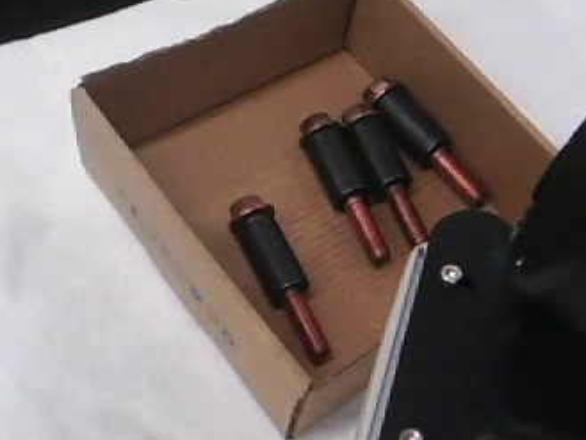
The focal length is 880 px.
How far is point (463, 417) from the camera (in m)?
0.204
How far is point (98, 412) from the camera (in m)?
0.320
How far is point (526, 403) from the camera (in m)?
0.206
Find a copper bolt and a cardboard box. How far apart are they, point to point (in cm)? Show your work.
Copper bolt: at (371, 236), depth ~ 36.1 cm
Cardboard box: at (189, 125), depth ~ 38.9 cm
Difference in the image plane ~ 9.3 cm
Depth difference = 38.9 - 36.1 = 2.8 cm
Distance = sqrt(difference in the image plane**2 + depth difference**2) = sqrt(9.3**2 + 2.8**2) = 9.7 cm
